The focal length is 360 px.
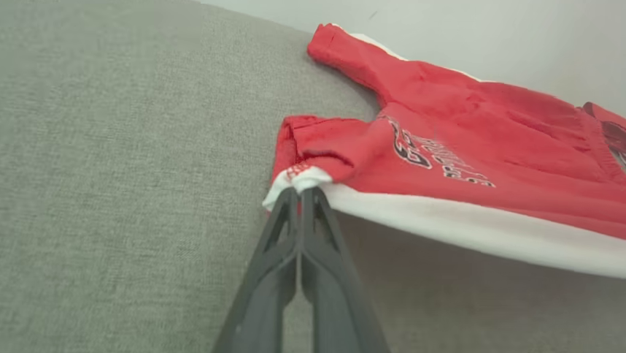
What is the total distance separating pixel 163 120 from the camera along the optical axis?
20.7 cm

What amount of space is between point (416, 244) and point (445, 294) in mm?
31

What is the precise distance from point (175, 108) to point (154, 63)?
0.171 feet

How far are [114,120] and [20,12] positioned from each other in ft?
0.474

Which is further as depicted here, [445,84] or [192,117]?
[445,84]

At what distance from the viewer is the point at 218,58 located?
278 mm

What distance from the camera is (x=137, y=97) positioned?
8.42 inches

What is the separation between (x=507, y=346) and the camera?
0.610ft

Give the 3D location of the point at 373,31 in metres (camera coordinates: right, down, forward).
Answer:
(0.101, -0.244, 0.604)

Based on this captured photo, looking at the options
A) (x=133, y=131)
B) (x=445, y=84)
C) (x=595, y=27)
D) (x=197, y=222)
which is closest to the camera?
(x=197, y=222)

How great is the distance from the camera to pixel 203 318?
0.472ft

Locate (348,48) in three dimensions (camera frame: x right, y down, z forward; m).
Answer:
(0.032, -0.118, 0.332)

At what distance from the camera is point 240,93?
25.1 centimetres

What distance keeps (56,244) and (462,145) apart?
0.263 m

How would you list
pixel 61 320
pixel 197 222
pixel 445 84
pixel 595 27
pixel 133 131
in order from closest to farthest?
pixel 61 320 < pixel 197 222 < pixel 133 131 < pixel 445 84 < pixel 595 27

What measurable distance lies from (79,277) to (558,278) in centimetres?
27.6

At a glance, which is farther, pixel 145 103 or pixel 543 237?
pixel 145 103

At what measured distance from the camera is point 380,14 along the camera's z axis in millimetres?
590

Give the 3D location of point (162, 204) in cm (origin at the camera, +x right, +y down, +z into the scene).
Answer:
(-7.5, 1.4, 17.0)

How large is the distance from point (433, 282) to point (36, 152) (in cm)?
21.8

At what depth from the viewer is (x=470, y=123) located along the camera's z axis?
12.06 inches

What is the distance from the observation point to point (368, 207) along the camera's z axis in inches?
4.95
